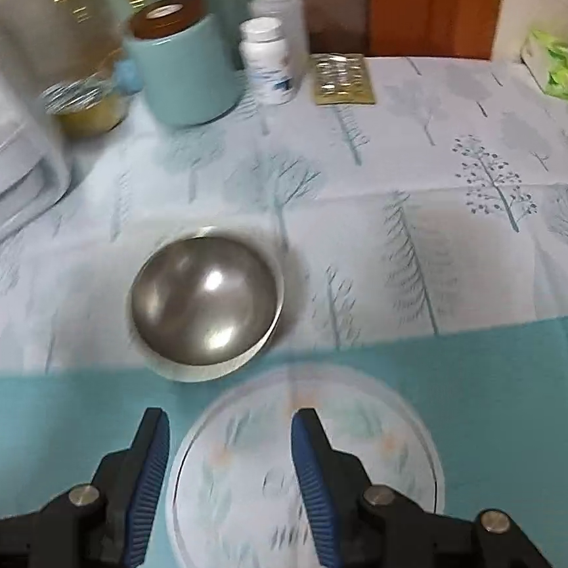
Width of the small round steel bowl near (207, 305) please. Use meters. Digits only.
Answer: 0.113
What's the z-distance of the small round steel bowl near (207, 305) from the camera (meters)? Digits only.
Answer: 0.307
